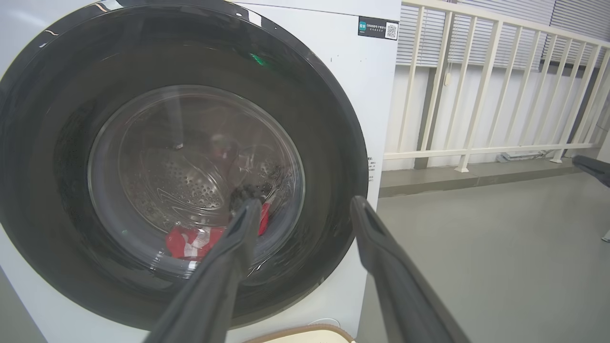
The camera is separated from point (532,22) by 123 centimetres.
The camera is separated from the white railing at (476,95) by 138 centimetres.
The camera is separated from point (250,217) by 9 centimetres.
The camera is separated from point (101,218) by 31 centimetres.
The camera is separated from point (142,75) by 25 centimetres.
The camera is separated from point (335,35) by 31 centimetres.
